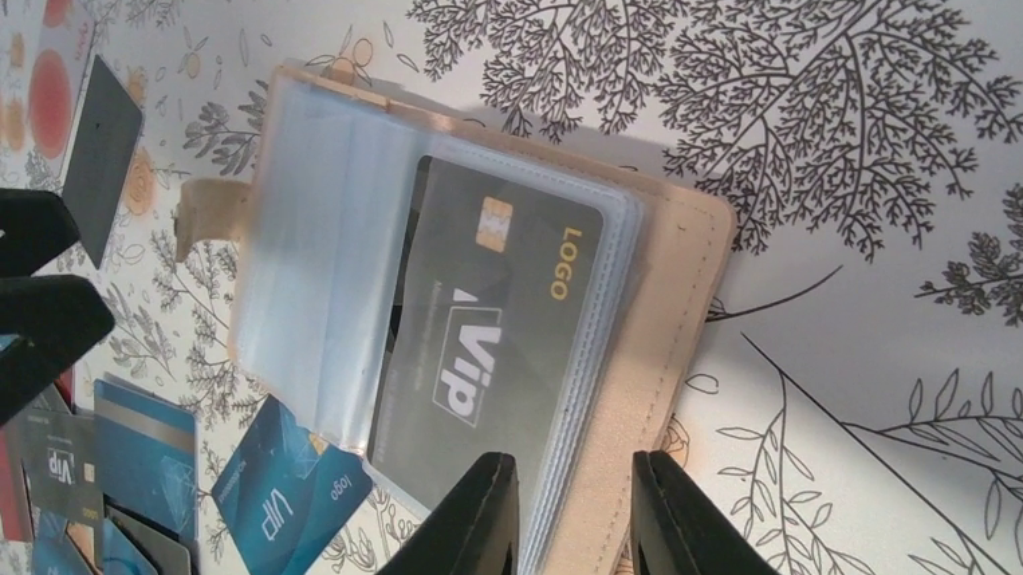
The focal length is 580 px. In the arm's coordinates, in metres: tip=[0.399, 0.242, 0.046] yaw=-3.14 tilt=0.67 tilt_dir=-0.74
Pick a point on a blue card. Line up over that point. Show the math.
Blue card: pixel (294, 485)
Going straight down, the gripper lands at: (652, 439)
Offset right in the image ≈ -0.135 m
Offset up in the image ≈ -0.038 m
Image right, in the arm's axes = (cos(yaw), sin(yaw)) = (cos(-3.14), sin(-3.14)) = (-1.000, -0.002)
Image up, in the arm's axes = (-sin(yaw), cos(yaw)) = (0.002, -1.000)
Move = offset right × image right + offset up × image up = -0.135 × (-1.000, -0.002) + (-0.038) × (0.002, -1.000) = (0.135, 0.038) m
New position = tip + move = (0.399, 0.242) + (0.135, 0.038) = (0.534, 0.280) m
Length of the move = √(0.135² + 0.038²) = 0.140 m
Lined up to begin with (within 0.02 m)? 0.140 ≥ 0.02, so no
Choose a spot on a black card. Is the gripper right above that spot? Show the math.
Black card: pixel (107, 130)
Going straight down, the gripper lands at: (652, 439)
Offset right in the image ≈ -0.265 m
Offset up in the image ≈ 0.100 m
Image right, in the arm's axes = (cos(yaw), sin(yaw)) = (cos(-3.14), sin(-3.14)) = (-1.000, -0.002)
Image up, in the arm's axes = (-sin(yaw), cos(yaw)) = (0.002, -1.000)
Move = offset right × image right + offset up × image up = -0.265 × (-1.000, -0.002) + 0.100 × (0.002, -1.000) = (0.265, -0.099) m
New position = tip + move = (0.399, 0.242) + (0.265, -0.099) = (0.664, 0.143) m
Length of the move = √(0.265² + (-0.099)²) = 0.283 m
Lined up (within 0.02 m)? 0.283 ≥ 0.02, so no
